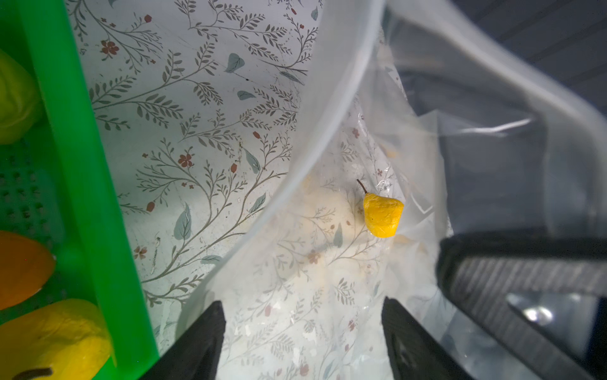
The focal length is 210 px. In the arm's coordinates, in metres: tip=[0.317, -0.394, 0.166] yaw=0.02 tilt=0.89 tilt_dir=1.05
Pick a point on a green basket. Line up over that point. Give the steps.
Green basket: at (60, 207)
Going straight down, the gripper lands at: (221, 280)
Gap right in the picture ≈ -0.122 m
Gap up in the picture ≈ 0.056 m
Picture right, in the arm's axes = (cos(yaw), sin(yaw)) = (cos(0.02), sin(0.02)) = (1.000, 0.020)
Picture up, in the arm's axes = (-sin(yaw), cos(yaw)) = (-0.020, 1.000)
Move = gap right * picture right + gap up * picture up = -0.122 * (1.000, 0.020) + 0.056 * (-0.020, 1.000) = (-0.123, 0.054) m
Goal = tip + move = (0.317, -0.394) + (-0.123, 0.054) = (0.194, -0.340) m
Distance to move = sqrt((-0.123)^2 + 0.054^2) = 0.134 m
Lined up already (within 0.02 m)? 0.134 >= 0.02, so no
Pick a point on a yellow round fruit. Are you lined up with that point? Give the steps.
Yellow round fruit: at (55, 342)
Going straight down, the gripper lands at: (221, 280)
Gap right in the picture ≈ -0.097 m
Gap up in the picture ≈ -0.018 m
Picture right, in the arm's axes = (cos(yaw), sin(yaw)) = (cos(0.02), sin(0.02)) = (1.000, 0.020)
Picture up, in the arm's axes = (-sin(yaw), cos(yaw)) = (-0.020, 1.000)
Move = gap right * picture right + gap up * picture up = -0.097 * (1.000, 0.020) + (-0.018) * (-0.020, 1.000) = (-0.097, -0.020) m
Goal = tip + move = (0.317, -0.394) + (-0.097, -0.020) = (0.220, -0.414) m
Distance to move = sqrt((-0.097)^2 + (-0.020)^2) = 0.099 m
Lined up (within 0.02 m)? 0.099 >= 0.02, so no
